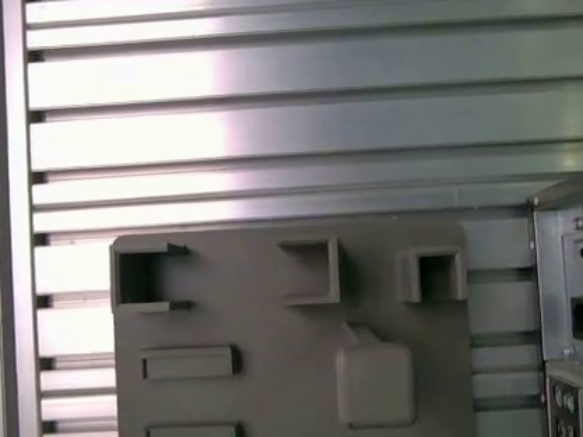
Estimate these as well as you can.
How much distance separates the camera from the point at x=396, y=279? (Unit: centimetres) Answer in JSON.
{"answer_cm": 33.6}
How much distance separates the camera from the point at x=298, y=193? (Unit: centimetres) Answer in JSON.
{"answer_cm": 35.2}
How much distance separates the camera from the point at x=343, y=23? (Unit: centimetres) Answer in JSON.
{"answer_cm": 36.3}
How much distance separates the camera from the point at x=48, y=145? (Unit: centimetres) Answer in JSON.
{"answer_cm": 36.8}
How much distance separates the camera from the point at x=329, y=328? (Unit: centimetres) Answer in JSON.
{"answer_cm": 33.4}
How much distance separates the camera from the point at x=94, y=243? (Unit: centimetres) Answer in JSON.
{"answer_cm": 35.8}
